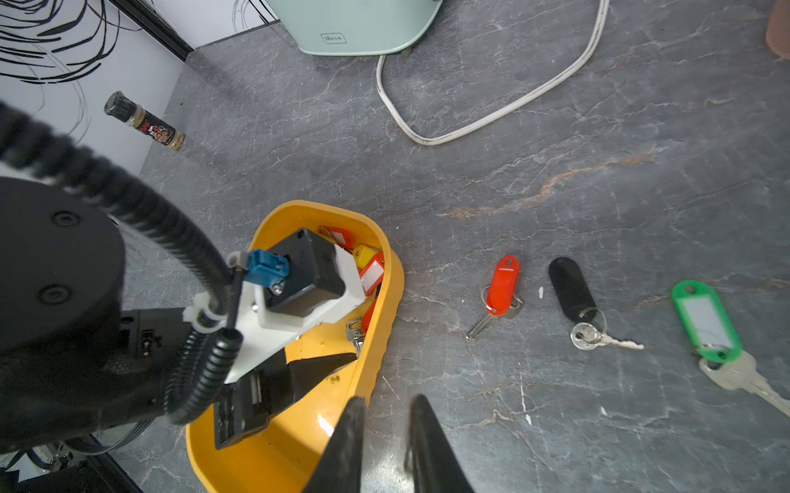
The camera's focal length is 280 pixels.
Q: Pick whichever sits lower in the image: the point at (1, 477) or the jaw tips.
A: In the image, the point at (1, 477) appears lower than the jaw tips.
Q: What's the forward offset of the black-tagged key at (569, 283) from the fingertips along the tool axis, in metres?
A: Roughly 0.118 metres.
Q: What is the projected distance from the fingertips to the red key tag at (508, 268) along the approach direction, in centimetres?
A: Still 13.6 centimetres.
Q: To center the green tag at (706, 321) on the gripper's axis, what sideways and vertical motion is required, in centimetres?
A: To center the green tag at (706, 321) on the tool axis, the gripper moves 20.6 centimetres to the right and 3.4 centimetres down.
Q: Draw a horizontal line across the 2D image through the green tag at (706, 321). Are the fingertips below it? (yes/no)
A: Yes.
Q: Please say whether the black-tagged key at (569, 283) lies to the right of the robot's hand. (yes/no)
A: Yes
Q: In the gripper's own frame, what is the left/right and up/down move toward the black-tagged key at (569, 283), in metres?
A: Aligning the claw with the black-tagged key at (569, 283) in the gripper's frame takes 0.140 metres to the right and 0.032 metres down.
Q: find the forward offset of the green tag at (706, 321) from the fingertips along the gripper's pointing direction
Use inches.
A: 3.1 inches or so.
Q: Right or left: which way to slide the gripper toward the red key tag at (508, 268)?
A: The red key tag at (508, 268)? right.
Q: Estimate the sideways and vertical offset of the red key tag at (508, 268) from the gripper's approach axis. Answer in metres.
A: The sideways and vertical offset from the gripper's axis to the red key tag at (508, 268) is 0.099 metres to the right and 0.031 metres down.
